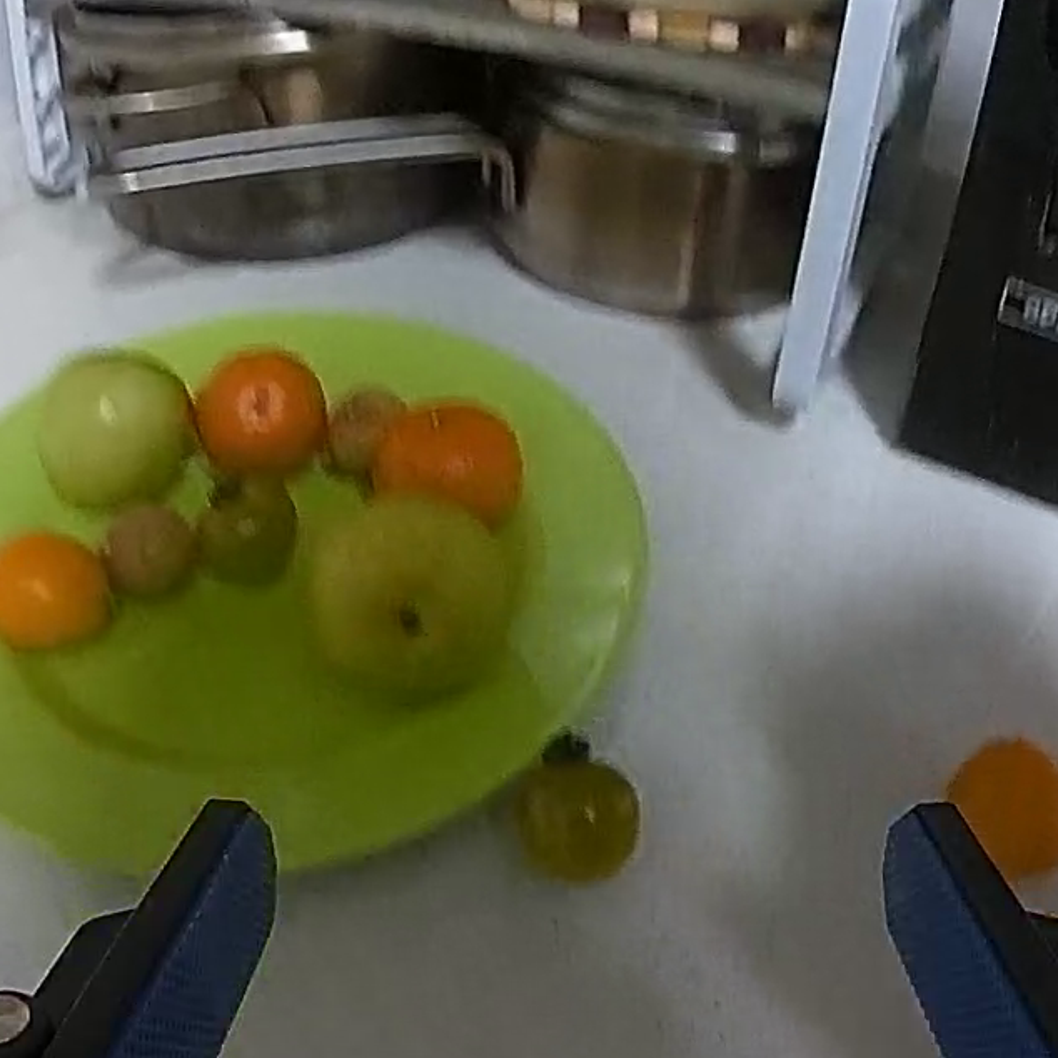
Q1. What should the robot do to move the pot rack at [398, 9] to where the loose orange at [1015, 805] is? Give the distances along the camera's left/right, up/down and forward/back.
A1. 16.5 cm to the right, 24.7 cm down, 9.4 cm back.

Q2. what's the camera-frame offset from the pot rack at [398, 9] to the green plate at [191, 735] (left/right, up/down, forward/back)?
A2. 3.4 cm to the left, 23.3 cm down, 7.5 cm back.

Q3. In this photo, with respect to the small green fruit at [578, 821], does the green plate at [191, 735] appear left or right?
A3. Left.

